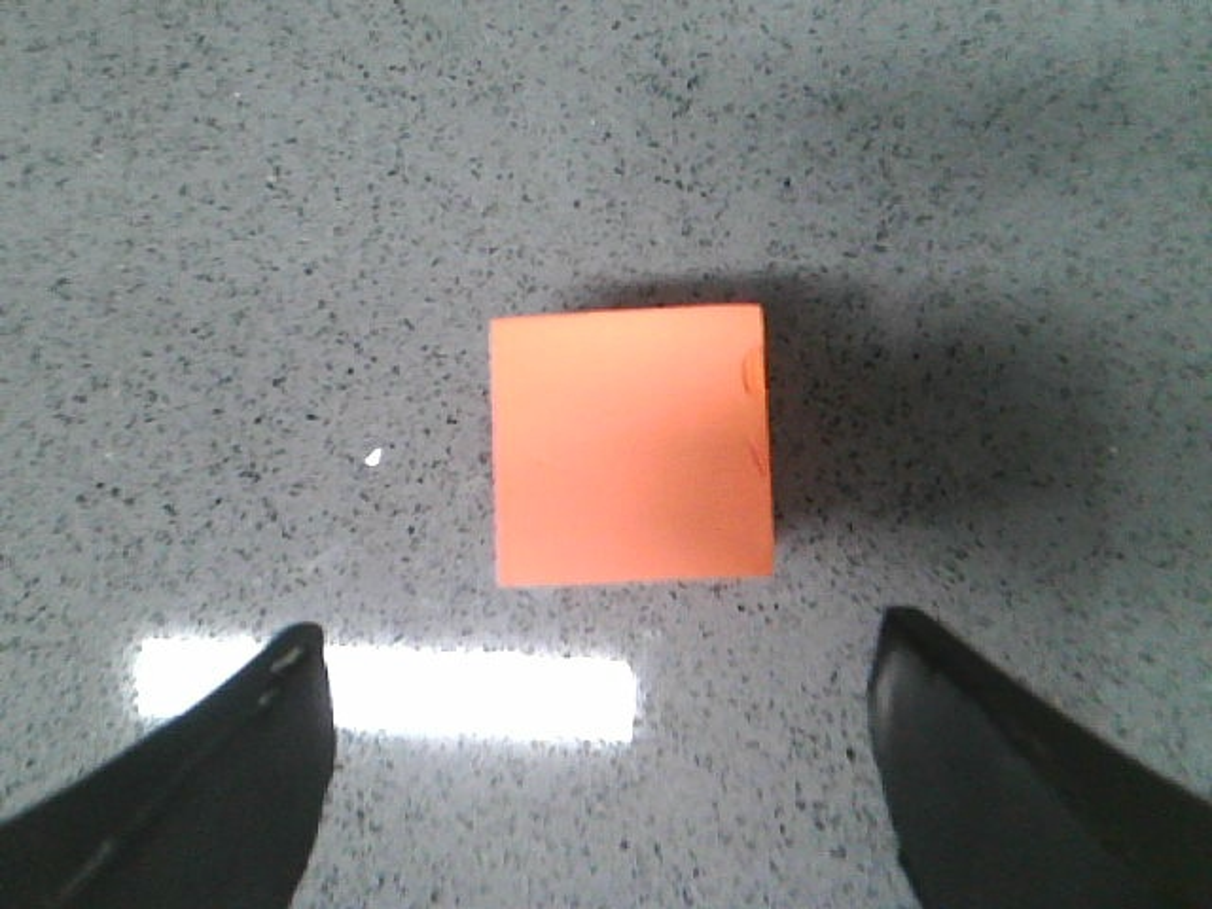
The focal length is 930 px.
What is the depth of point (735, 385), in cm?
20.3
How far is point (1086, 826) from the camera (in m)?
0.071
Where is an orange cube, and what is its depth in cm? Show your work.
Position in the image: (629, 411)
Opposite edges: (493, 451), (767, 438)
Size in the image = sqrt((767 - 493)^2 + (451 - 438)^2) = 274 px
Real size ≈ 6.0 cm
Distance from the camera = focal length * real size / size in the image = 930 * 6.0 / 274 = 20.4 cm
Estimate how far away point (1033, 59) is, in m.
0.260
